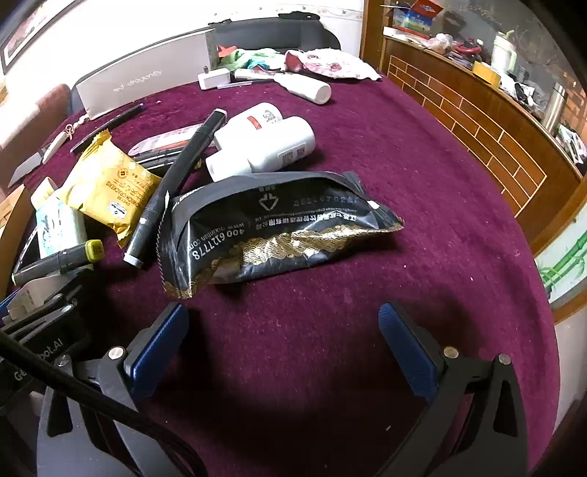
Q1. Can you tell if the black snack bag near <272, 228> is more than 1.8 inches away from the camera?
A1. Yes

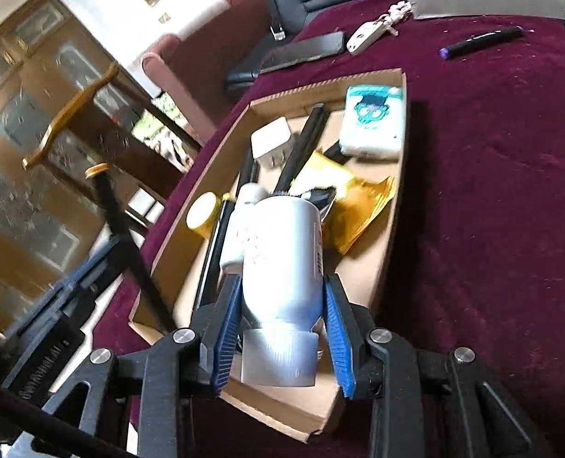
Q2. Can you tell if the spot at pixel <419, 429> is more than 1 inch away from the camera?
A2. Yes

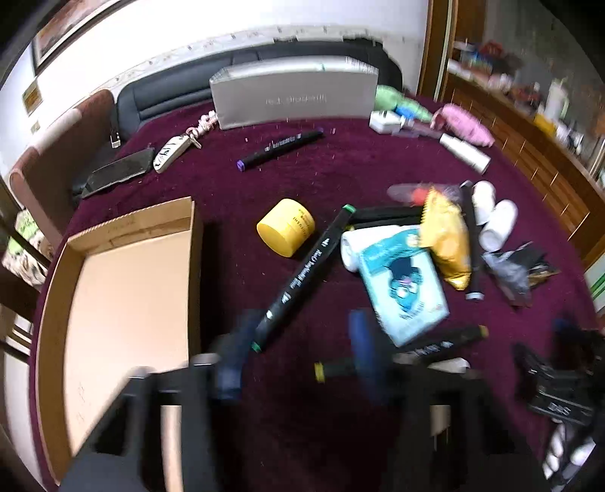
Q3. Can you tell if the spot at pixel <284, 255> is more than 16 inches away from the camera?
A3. No

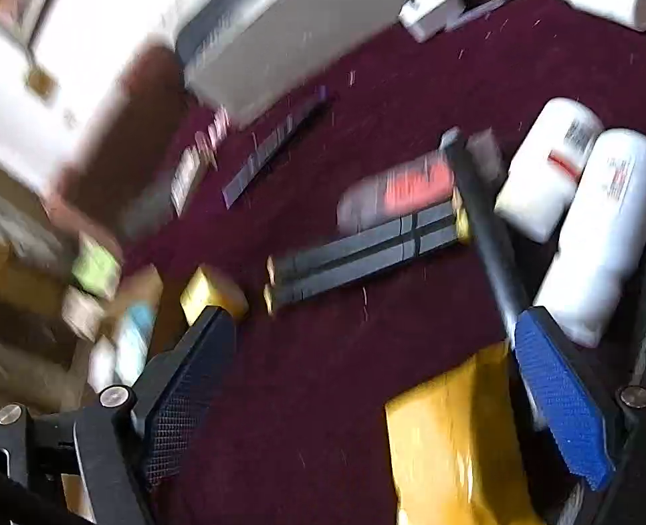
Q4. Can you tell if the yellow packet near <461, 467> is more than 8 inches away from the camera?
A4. No

